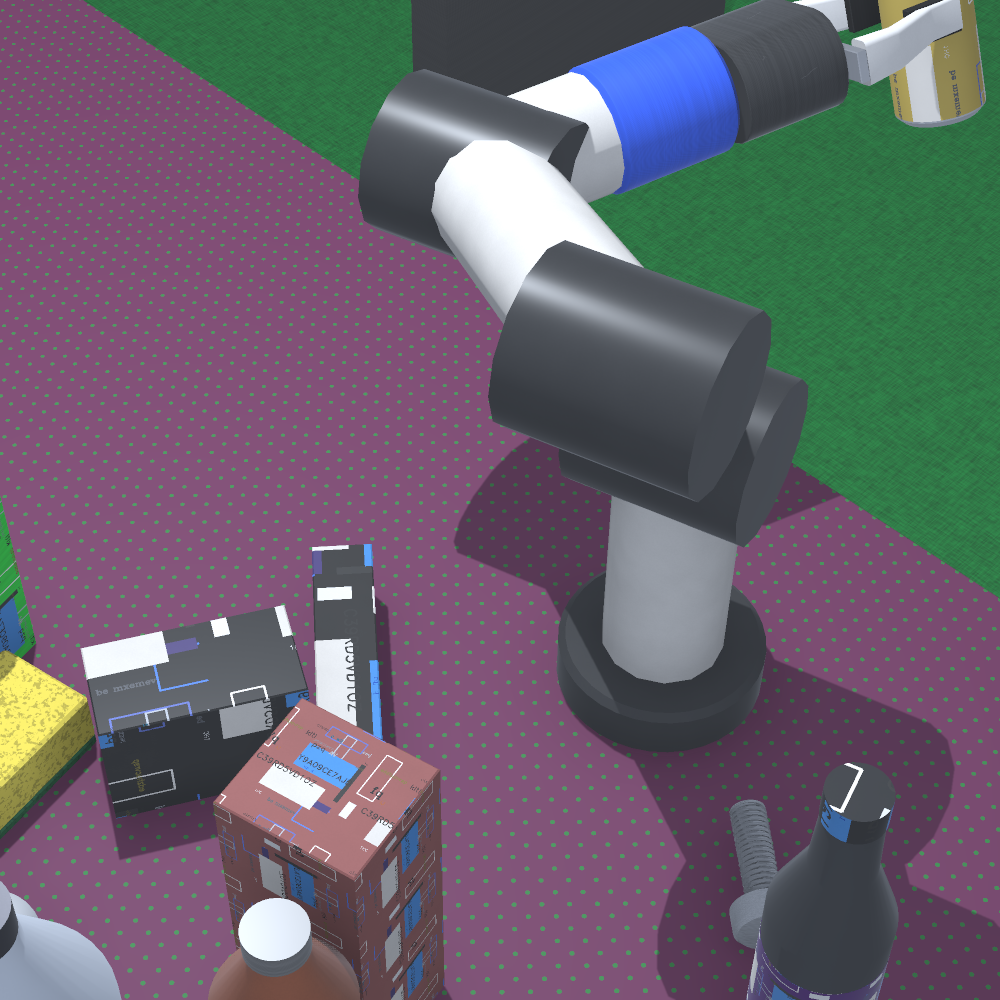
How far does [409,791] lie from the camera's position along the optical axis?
0.933m

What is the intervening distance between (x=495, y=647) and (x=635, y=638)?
0.365 feet

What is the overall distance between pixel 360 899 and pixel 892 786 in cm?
23.3

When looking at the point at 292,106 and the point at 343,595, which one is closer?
the point at 343,595

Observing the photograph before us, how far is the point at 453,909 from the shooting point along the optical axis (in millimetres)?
1113

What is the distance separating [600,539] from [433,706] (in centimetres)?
16.1

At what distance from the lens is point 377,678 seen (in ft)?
3.792

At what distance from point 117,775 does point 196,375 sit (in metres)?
0.345

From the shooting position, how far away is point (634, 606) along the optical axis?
1133 millimetres

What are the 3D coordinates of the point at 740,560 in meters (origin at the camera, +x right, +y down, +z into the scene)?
(0.145, 0.036, 1.278)

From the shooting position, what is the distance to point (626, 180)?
3.751ft

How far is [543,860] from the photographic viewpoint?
3.721 feet

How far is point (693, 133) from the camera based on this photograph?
114.1 centimetres

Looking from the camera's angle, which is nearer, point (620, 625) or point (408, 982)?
point (408, 982)

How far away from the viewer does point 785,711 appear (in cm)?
120.2

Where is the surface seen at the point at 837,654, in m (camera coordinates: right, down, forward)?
(0.196, 0.090, 1.230)

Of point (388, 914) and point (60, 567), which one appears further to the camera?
point (60, 567)
